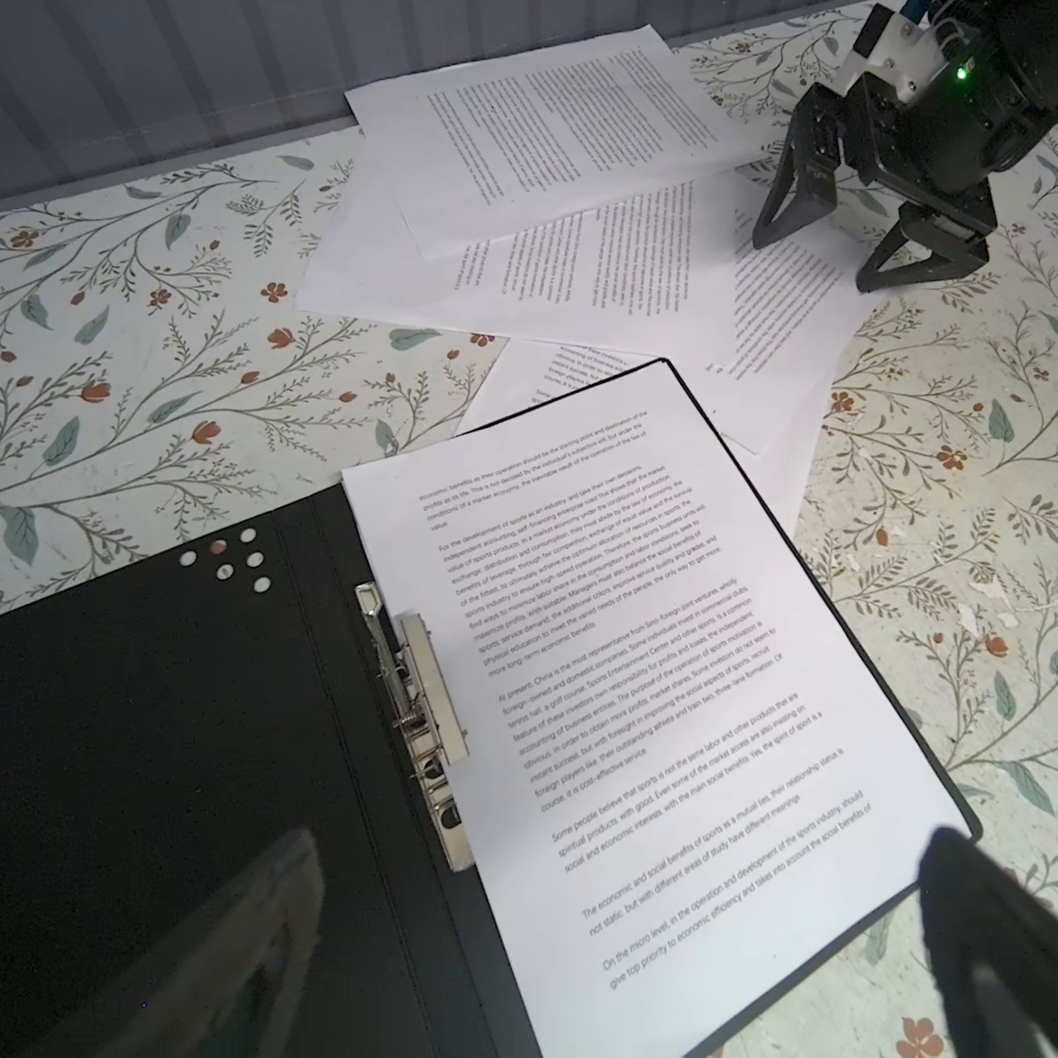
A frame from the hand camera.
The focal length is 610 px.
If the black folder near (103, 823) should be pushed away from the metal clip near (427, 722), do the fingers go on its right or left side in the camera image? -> right
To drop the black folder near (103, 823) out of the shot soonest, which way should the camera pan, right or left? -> right
